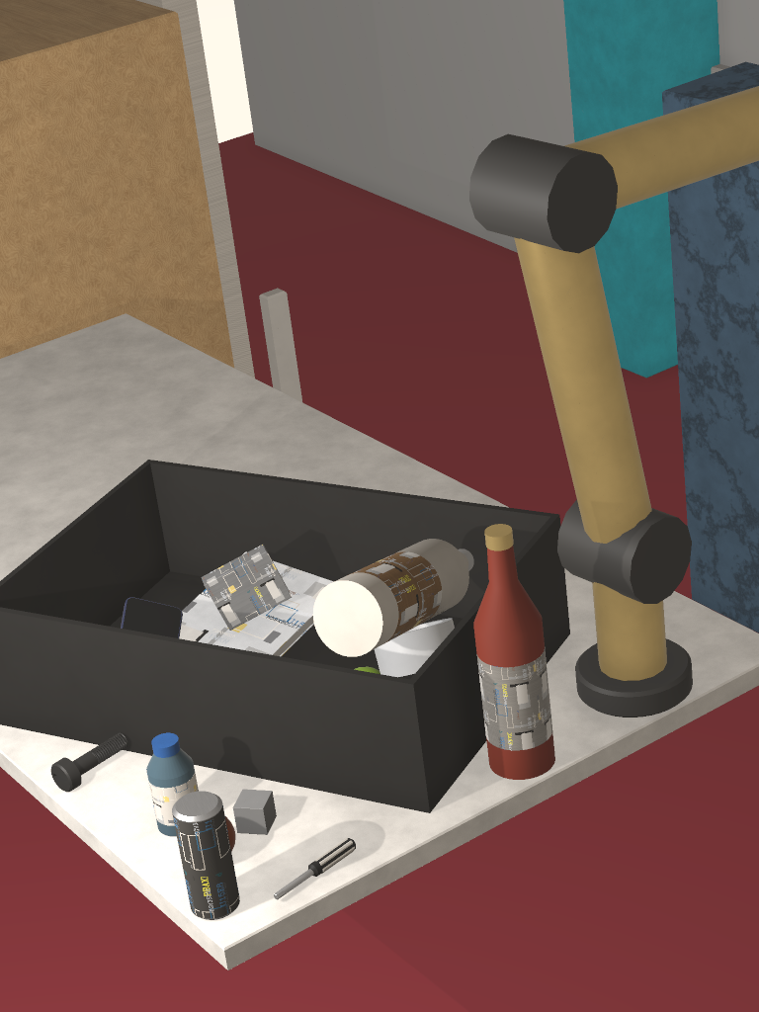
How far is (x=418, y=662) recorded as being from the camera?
8.413ft

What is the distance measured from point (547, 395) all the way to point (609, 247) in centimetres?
39.7

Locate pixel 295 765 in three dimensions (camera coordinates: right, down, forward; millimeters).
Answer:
(-95, 296, 2533)

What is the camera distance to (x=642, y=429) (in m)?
5.296

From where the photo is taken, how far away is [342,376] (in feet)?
18.961

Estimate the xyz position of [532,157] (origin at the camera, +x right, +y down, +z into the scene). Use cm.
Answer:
(15.6, -35.6, 226.6)

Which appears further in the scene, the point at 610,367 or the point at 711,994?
the point at 711,994

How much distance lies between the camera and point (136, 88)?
12.878 ft

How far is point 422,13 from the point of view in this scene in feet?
21.013

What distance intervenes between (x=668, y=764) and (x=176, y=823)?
191.5 centimetres

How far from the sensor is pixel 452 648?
246.9 cm

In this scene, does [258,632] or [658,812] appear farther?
[658,812]

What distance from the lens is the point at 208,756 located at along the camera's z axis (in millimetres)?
2594

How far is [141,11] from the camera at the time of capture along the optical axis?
12.966 feet

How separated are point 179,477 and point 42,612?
284 millimetres

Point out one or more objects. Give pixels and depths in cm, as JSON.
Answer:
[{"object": "bolt", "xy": [74, 769], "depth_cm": 257.6}, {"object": "box", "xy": [246, 587], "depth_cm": 276.2}]

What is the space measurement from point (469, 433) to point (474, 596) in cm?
259.7

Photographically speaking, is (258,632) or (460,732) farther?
(258,632)
